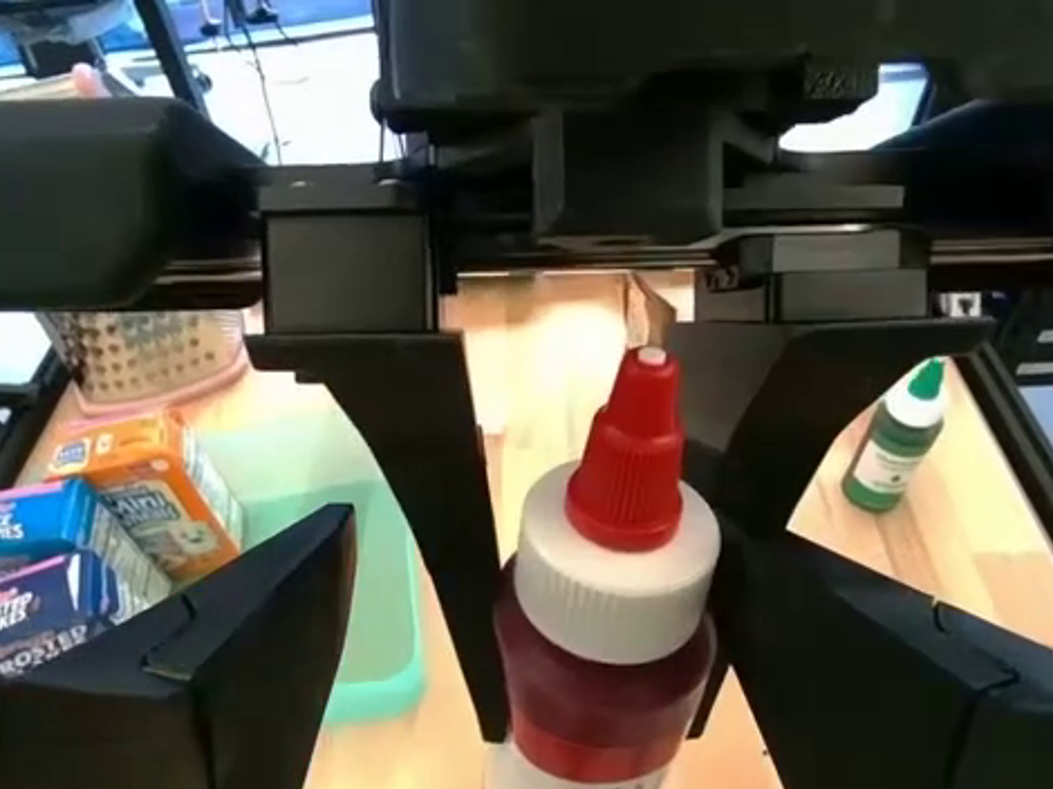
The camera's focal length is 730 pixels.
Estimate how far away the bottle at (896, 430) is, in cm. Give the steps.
Actual size ~ 3.4 cm
Endpoints: (874, 419), (930, 448)
Size in pixels = sqrt((930 - 874)**2 + (448 - 419)**2) = 63 px
Depth = focal length * actual size / size in pixels = 730 * 3.4 / 63 = 39.4 cm
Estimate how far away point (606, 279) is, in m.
0.632
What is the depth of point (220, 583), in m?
0.077
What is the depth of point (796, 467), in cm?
10.9
